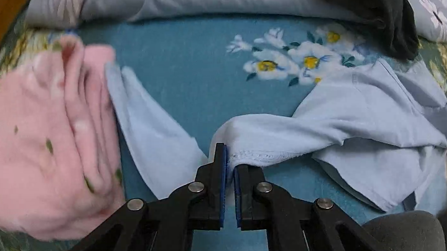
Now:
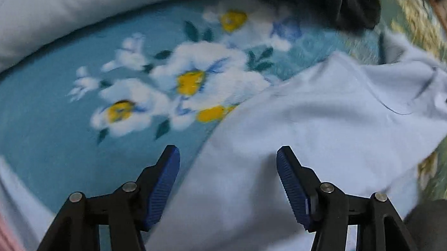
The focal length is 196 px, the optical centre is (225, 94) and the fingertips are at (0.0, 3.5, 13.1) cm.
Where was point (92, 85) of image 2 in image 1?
[246, 47]
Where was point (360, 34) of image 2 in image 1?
[404, 62]
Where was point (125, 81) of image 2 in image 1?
[271, 51]
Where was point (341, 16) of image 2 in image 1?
[393, 46]
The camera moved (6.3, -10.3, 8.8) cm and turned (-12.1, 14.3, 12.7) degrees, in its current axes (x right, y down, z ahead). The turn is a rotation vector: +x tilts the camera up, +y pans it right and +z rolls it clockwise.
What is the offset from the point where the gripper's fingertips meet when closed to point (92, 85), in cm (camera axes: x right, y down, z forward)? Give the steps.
In image 1: (246, 47)
Lens distortion: too large to triangulate
Depth by eye ≈ 14.1 cm
Right of the camera ≈ -11.5 cm
Down from the camera ≈ -0.8 cm
Offset = (right, down, depth) − fingertips = (-11.5, -0.8, 14.1) − (0.0, 3.5, 13.1) = (-11.5, -4.3, 1.0) cm
Between the fingers? no
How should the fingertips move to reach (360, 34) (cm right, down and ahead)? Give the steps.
In image 1: (404, 62)
Lens distortion: too large to triangulate
Depth by eye ≈ 21.0 cm
Right of the camera ≈ 18.1 cm
Down from the camera ≈ -8.1 cm
Offset = (right, down, depth) − fingertips = (18.1, -8.1, 21.0) − (0.0, 3.5, 13.1) = (18.1, -11.6, 7.9) cm
Between the fingers? no
